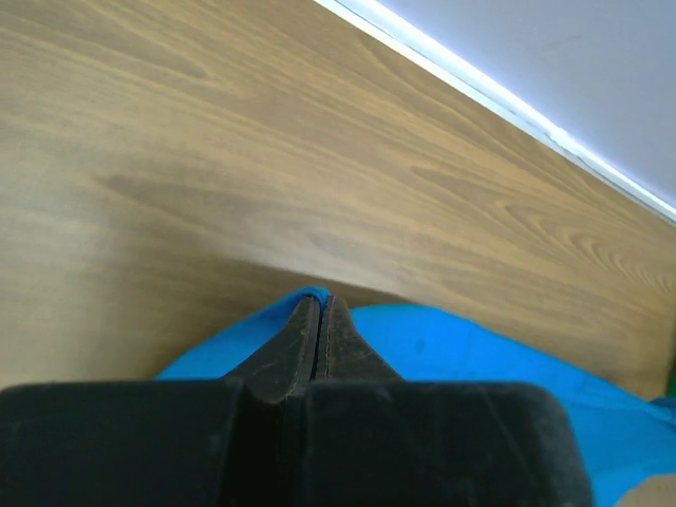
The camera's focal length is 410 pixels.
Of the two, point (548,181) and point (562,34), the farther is point (548,181).
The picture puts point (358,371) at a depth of 8.1 cm.
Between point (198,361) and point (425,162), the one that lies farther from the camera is point (425,162).
